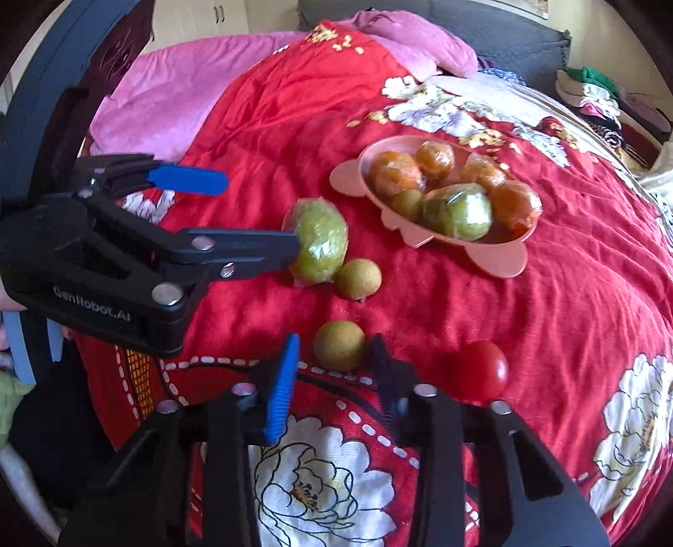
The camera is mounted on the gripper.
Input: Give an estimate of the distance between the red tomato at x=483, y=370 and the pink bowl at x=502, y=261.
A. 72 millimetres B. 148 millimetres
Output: A.
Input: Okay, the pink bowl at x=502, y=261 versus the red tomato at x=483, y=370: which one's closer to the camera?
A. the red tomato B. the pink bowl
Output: A.
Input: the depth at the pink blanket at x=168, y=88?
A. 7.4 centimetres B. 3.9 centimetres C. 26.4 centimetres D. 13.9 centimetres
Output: C.
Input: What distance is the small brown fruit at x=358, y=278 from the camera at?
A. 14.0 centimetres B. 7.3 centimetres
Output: A.
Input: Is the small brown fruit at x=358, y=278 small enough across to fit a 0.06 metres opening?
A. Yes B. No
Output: A.
